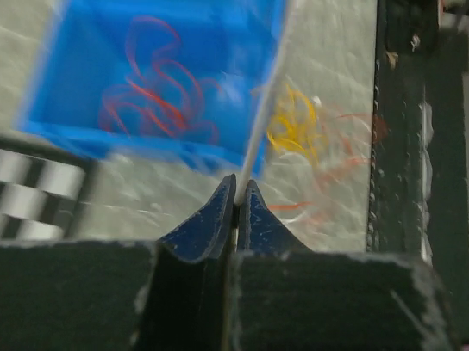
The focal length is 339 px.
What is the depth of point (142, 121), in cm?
43.5
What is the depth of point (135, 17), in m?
0.362
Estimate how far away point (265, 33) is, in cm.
37.8
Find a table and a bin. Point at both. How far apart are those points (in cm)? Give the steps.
Table: at (342, 41), depth ≈ 46.8 cm
Bin: at (67, 132), depth ≈ 32.2 cm
Offset across the image ≈ 32.9 cm
Depth offset = 46.8 - 32.2 = 14.6 cm
Straight-line distance = √(offset across the image² + depth offset²) = √(32.9² + 14.6²) = 36.0 cm
